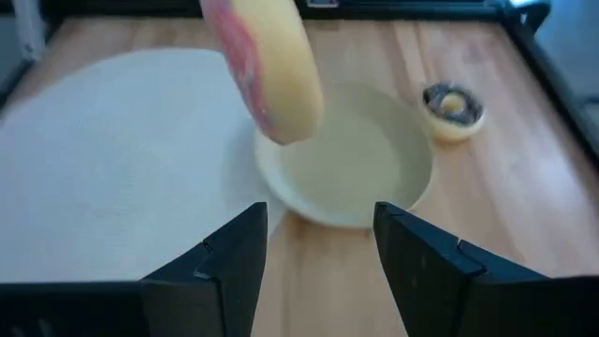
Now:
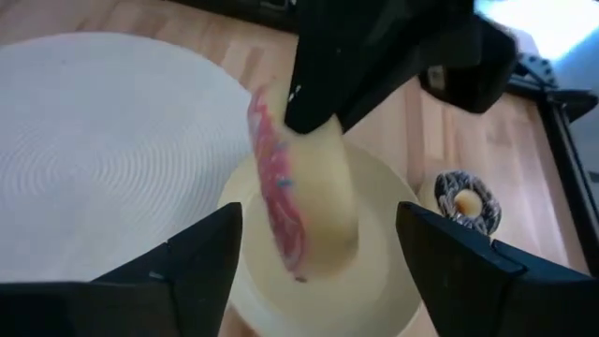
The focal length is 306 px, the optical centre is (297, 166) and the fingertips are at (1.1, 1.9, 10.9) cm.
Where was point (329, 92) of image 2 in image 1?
out of view
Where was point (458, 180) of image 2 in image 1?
[441, 87]
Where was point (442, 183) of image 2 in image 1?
[428, 93]
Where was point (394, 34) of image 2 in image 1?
out of view
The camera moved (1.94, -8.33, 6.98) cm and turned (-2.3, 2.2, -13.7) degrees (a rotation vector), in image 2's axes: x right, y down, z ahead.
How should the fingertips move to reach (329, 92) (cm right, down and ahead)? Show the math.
Same point in image 1: out of view, so can't triangulate
Depth ≈ 10.1 cm
Right of the camera = (x − centre x) × depth / focal length = (329 − 297) × 10.1 / 306 = 1.1 cm
Down from the camera = (y − centre y) × depth / focal length = (92 − 166) × 10.1 / 306 = -2.4 cm
From the fingertips = (right, down, depth) − fingertips = (1.1, -2.4, 10.1) − (1.1, 1.9, 10.9) = (0.0, -4.3, -0.8) cm
If I closed now, would that point be between the fingertips? no
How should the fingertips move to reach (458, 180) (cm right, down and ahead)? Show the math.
Same point in image 1: (441, 87)
Lens distortion: small
Corrected for the turn = (441, 87) rotated by (2.3, -2.2, 13.7) degrees = (444, 110)
Shift in y = 110 − 180 = -70 px
Pixels from centre = 110 − 166 = -56 px
Depth = (focal length × move down − pixels from centre × move ahead) / shift = (306 × (-8.33) − (-56) × 6.98) / (-70) = (-2548.98 − (-390.88)) / (-70) = -2158.1 / (-70) = 30.8 cm
Right of the camera = (x − centre x) × depth / focal length = (458 − 297) × 30.8 / 306 = 16.2 cm
Down from the camera = (y − centre y) × depth / focal length = (180 − 166) × 30.8 / 306 = 1.4 cm
From the fingertips = (right, down, depth) − fingertips = (16.2, 1.4, 30.8) − (1.1, 1.9, 10.9) = (15.1, -0.5, 19.9) cm
If I closed now, would that point be between the fingertips? no
